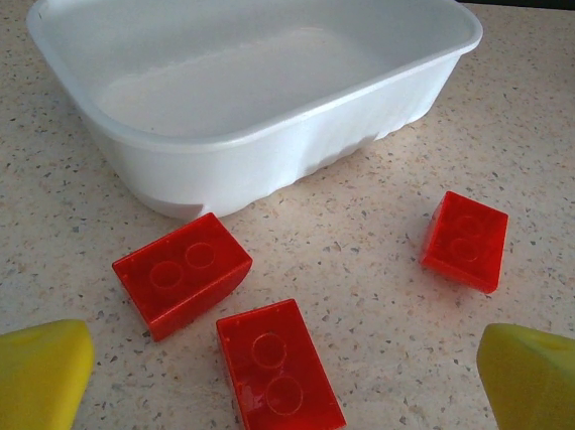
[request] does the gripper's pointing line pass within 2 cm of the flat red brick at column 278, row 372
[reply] No.
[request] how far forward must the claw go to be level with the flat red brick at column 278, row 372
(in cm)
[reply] Approx. 2.7 cm.
